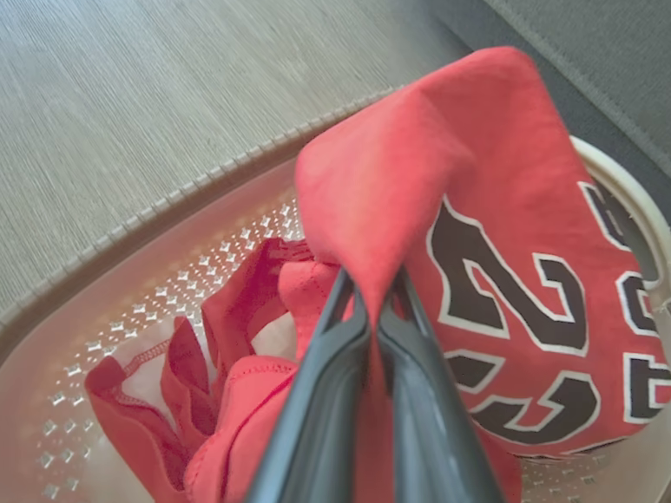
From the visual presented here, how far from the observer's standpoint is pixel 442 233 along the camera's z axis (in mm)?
125

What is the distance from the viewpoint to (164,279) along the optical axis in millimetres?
218

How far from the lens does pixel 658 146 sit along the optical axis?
25.7cm

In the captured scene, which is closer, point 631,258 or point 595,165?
point 631,258

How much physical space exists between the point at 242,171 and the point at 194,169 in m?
0.185

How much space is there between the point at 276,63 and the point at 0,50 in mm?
243

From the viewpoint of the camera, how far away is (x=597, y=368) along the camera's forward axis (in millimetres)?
148

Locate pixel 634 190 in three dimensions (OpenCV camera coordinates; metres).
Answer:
(0.141, -0.028, 0.184)

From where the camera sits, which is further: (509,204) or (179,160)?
(179,160)

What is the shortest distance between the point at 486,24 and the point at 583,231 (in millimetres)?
238

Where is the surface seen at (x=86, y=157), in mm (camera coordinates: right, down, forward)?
(-202, -78, 362)

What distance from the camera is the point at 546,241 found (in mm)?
155

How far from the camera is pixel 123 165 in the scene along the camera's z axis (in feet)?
1.188

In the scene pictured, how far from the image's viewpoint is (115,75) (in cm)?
38.6

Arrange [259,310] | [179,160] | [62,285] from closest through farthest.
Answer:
[62,285]
[259,310]
[179,160]

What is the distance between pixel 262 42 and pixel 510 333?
1.250 ft

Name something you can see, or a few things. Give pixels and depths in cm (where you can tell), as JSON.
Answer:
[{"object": "red garment", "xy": [224, 384]}, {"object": "jersey", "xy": [517, 262], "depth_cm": 14.6}, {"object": "basket", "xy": [120, 232]}]

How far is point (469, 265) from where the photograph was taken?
5.11 inches
